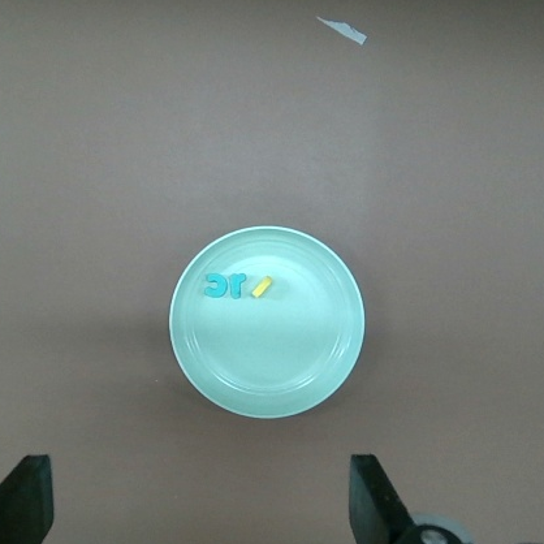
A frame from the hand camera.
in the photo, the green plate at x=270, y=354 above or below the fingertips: above
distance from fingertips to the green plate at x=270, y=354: 15 in
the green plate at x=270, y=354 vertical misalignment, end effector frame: down: 2 in
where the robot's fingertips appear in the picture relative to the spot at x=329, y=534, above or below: above
